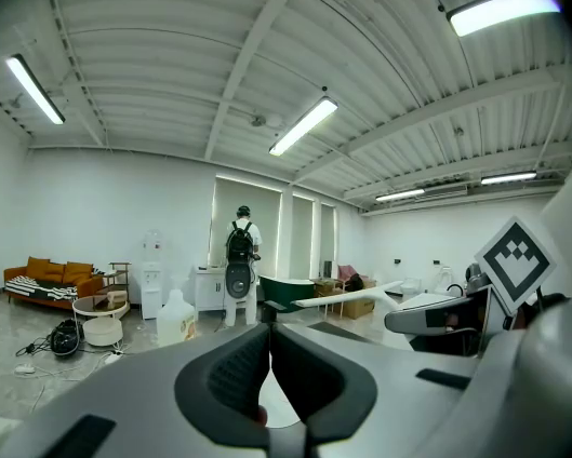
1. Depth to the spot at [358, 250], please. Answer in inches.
220.5 inches
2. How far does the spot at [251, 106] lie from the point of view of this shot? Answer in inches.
78.9 inches
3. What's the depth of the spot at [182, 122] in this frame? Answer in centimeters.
212.4 centimeters
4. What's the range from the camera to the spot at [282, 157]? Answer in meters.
3.364 meters
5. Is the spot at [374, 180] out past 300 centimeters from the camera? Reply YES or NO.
YES
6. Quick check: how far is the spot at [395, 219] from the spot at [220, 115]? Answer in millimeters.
5642 millimeters
